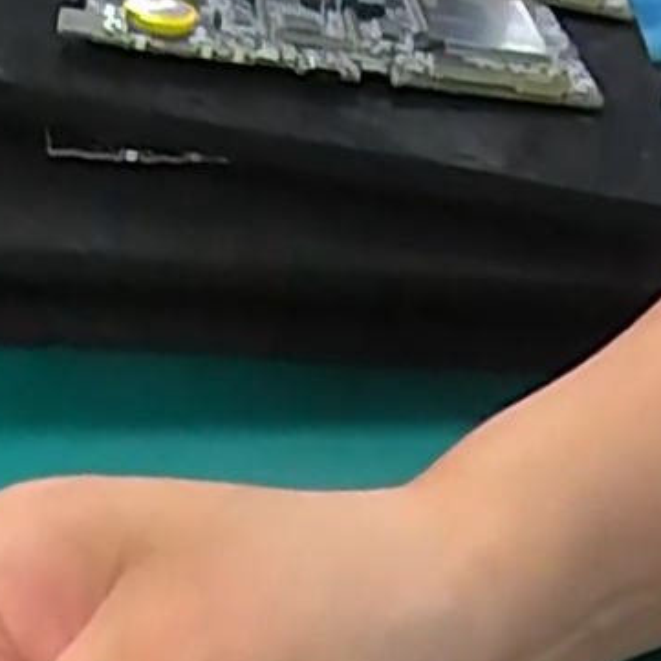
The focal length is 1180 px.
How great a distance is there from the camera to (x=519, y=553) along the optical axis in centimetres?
20.0

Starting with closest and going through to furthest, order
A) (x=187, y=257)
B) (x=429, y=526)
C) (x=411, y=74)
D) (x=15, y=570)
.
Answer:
(x=15, y=570)
(x=429, y=526)
(x=187, y=257)
(x=411, y=74)

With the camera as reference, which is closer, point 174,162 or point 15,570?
point 15,570

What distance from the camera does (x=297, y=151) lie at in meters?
0.32

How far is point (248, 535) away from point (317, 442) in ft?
0.45

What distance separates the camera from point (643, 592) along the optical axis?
222 mm

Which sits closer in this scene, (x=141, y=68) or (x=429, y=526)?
(x=429, y=526)

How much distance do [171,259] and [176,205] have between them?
0.058 ft

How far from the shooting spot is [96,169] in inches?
12.83

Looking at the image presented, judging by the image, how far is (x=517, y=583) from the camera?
19.6cm

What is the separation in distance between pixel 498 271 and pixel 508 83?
2.58 inches

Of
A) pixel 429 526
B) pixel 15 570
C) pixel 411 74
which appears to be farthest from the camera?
pixel 411 74

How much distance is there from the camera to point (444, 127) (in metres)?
0.33

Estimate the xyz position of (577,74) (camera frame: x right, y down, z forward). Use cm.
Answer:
(7.6, -7.8, 36.2)

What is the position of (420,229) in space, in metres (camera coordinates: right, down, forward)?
(0.024, -0.027, 0.321)

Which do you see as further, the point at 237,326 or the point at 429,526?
the point at 237,326

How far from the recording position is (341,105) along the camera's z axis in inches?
13.05

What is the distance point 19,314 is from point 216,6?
0.10 m

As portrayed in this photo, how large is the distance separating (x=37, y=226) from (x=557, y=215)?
13.9 cm

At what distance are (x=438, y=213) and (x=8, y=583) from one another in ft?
0.58

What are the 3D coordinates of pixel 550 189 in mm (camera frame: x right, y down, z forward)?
(59, -38, 317)

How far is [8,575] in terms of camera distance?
0.18 metres

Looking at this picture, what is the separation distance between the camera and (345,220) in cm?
32.2
